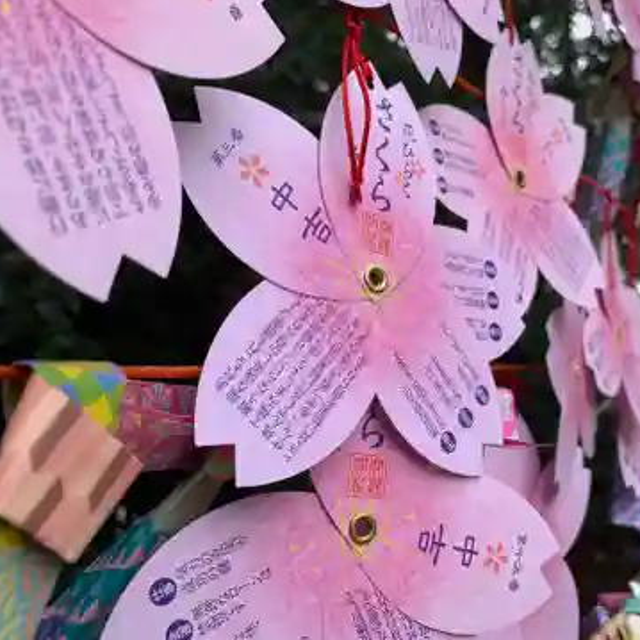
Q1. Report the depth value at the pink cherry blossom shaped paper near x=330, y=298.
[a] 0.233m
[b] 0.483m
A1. [b]

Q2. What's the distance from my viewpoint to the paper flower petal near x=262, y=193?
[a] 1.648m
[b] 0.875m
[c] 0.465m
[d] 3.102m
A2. [c]

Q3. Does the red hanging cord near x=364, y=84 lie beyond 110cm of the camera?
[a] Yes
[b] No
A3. [b]

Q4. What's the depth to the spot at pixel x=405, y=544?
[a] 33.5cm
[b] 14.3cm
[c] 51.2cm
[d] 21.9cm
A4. [c]

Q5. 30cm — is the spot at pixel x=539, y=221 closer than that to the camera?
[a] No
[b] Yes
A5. [a]

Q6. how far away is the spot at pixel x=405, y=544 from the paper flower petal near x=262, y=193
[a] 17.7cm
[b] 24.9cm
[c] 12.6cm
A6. [c]

